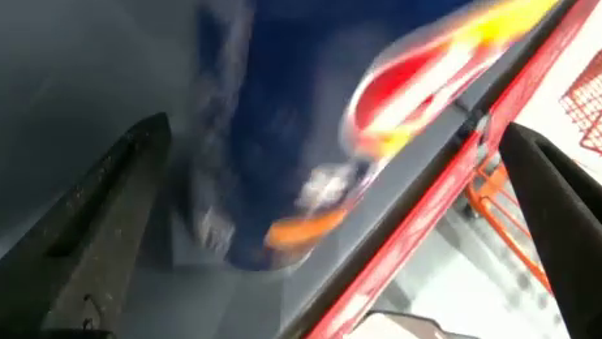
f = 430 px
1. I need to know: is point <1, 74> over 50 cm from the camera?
No
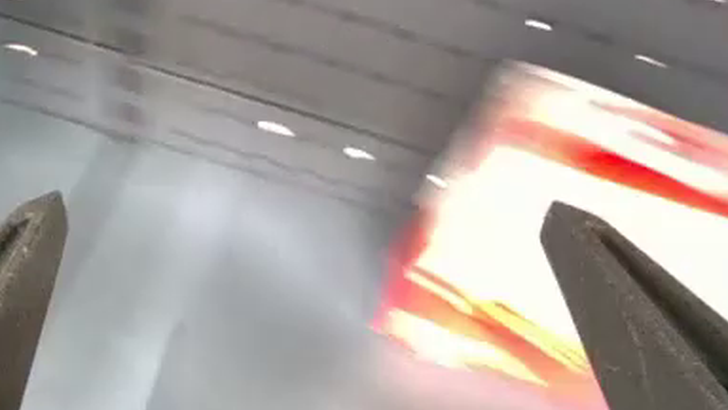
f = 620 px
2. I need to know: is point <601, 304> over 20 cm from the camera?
No
